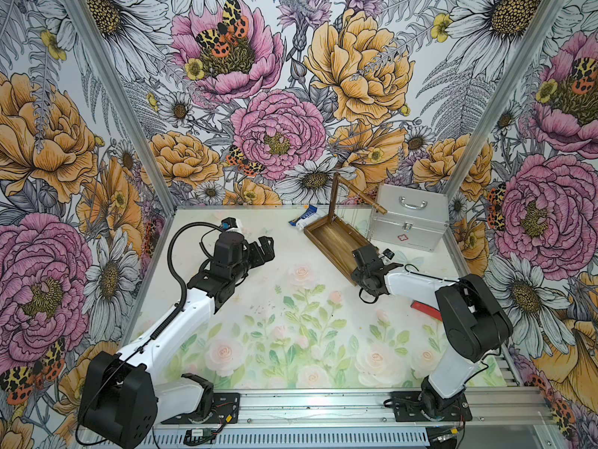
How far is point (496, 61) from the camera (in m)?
0.839
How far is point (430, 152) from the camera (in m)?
1.074
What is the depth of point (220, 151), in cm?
106.8
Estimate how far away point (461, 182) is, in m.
1.142
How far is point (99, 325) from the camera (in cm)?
81.9
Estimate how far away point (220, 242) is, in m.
0.611
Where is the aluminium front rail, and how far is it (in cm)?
(306, 409), 76.9 cm
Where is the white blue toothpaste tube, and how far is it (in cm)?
(307, 217), 115.8 cm
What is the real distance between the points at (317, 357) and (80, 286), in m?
0.678
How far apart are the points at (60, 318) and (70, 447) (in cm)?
32.8
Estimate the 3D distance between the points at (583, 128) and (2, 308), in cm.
130.0
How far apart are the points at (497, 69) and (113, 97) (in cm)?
117.3
